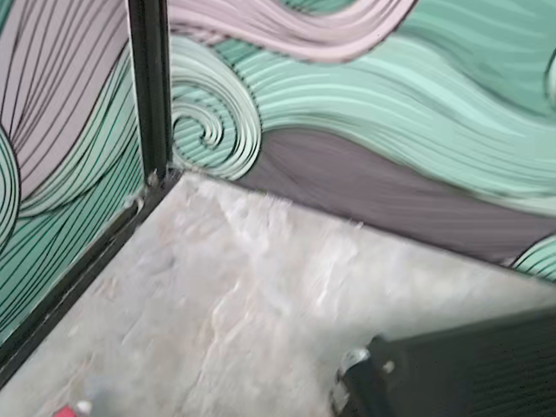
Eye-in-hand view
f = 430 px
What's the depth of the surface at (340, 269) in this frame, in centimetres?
~42.1 cm

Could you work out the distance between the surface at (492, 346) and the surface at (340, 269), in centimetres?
~15.4 cm

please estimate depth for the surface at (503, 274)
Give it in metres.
~0.450 m

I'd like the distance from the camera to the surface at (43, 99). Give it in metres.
~0.368 m

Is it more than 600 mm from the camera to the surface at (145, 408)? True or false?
false

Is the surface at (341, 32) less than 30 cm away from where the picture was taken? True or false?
false

